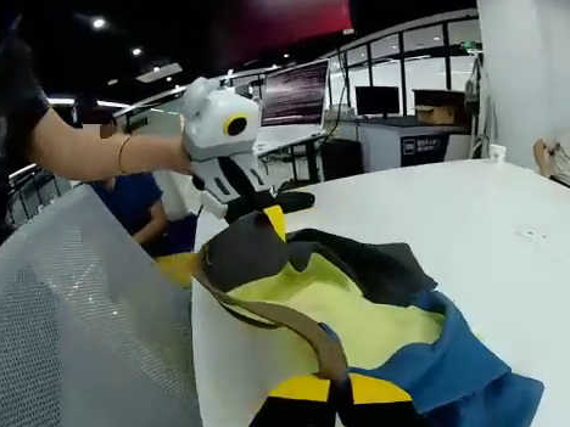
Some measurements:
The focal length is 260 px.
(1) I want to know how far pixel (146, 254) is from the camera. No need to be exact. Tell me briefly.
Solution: In camera coordinates, pixel (146, 254) has a depth of 36 cm.
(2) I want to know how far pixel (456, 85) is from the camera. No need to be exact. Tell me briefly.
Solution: In camera coordinates, pixel (456, 85) has a depth of 271 cm.
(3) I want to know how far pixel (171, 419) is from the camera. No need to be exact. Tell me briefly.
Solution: In camera coordinates, pixel (171, 419) has a depth of 16 cm.
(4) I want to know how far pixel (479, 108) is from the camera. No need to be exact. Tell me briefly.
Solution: In camera coordinates, pixel (479, 108) has a depth of 178 cm.
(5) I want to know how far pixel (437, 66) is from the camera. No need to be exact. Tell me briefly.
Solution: In camera coordinates, pixel (437, 66) has a depth of 291 cm.
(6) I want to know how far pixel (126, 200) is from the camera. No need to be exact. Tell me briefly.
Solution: In camera coordinates, pixel (126, 200) has a depth of 88 cm.
